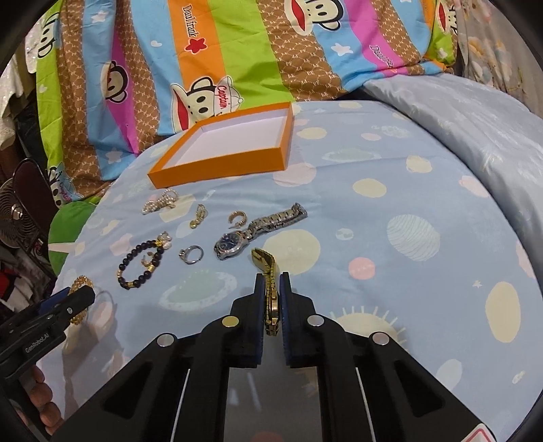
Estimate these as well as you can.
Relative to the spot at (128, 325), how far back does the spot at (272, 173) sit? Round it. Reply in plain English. It's 9 centimeters deeper.
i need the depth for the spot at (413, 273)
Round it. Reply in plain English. 13 centimeters, roughly.
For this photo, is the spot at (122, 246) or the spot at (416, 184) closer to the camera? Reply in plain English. The spot at (416, 184), I think.
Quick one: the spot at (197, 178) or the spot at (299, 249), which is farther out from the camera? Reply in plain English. Farther: the spot at (197, 178)
